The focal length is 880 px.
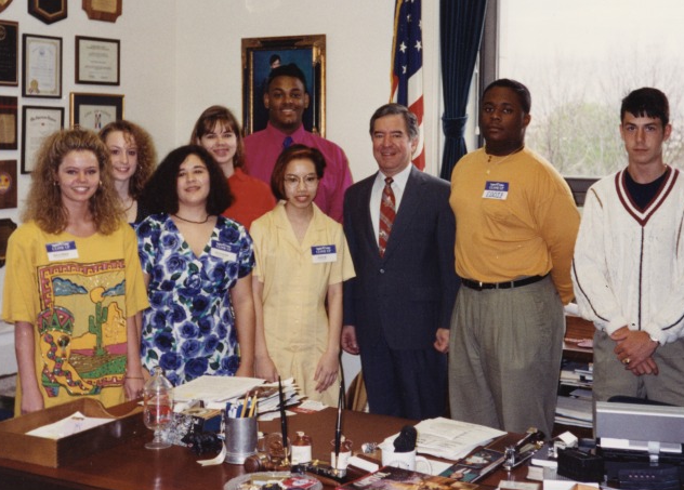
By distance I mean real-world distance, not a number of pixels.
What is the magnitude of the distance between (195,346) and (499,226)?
4.28ft

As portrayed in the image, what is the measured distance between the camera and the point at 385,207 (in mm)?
3836

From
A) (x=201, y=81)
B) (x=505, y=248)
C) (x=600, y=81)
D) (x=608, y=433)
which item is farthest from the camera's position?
(x=201, y=81)

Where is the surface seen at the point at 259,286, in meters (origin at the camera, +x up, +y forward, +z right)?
(-0.17, 3.63, -0.34)

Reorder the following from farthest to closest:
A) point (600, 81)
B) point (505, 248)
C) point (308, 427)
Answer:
point (600, 81)
point (505, 248)
point (308, 427)

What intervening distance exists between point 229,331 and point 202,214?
47 cm

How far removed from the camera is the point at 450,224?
148 inches

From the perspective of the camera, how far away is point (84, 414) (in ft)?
9.20

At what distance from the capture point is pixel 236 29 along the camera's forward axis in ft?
16.7

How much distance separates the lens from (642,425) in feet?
7.59

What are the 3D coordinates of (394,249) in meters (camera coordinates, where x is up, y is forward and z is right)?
(-0.02, 3.78, 0.22)

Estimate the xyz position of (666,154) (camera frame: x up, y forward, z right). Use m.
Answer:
(0.45, 4.29, 1.59)

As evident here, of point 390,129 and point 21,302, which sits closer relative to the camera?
point 21,302

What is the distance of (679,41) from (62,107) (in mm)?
3089

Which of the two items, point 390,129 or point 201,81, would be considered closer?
point 390,129

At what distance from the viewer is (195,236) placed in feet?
11.3

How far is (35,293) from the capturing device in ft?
10.2

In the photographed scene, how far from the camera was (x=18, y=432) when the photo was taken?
8.66 feet

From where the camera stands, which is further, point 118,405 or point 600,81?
point 600,81

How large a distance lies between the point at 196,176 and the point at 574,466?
5.94 feet

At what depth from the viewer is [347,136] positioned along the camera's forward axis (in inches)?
190

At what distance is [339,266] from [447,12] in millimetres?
1629

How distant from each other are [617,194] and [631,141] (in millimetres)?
198
